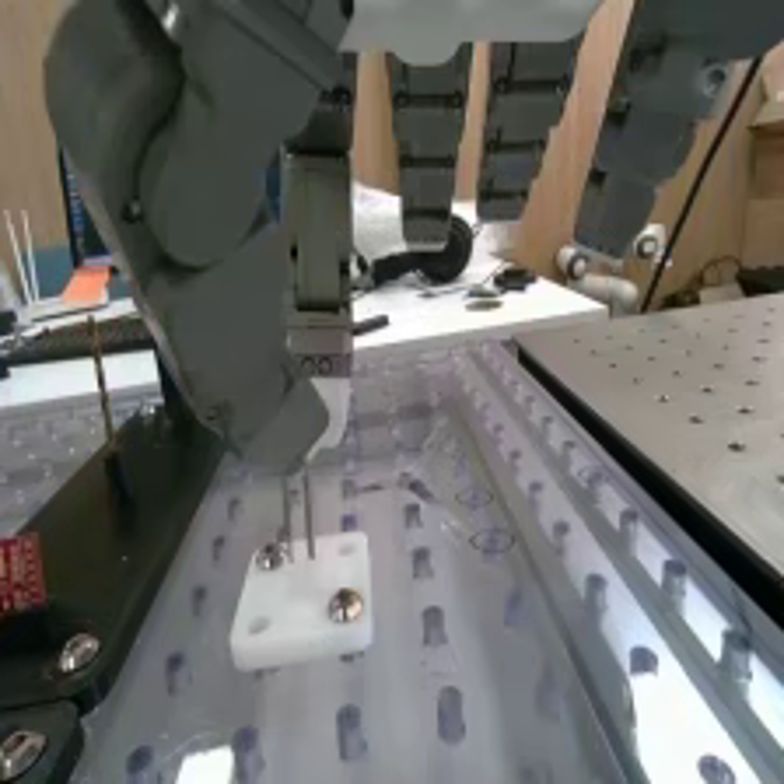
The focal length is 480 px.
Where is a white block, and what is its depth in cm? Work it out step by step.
Location: (281, 617)
Edge pixels: (235, 612), (370, 589)
Apparent span = √((370 - 235)² + (612 - 589)²) = 137 px
True span ≈ 4.0 cm
Depth = focal length · true span / apparent span = 480 · 4.0 / 137 = 14.0 cm
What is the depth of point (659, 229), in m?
2.520
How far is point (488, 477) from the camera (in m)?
0.200
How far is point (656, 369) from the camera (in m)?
0.282
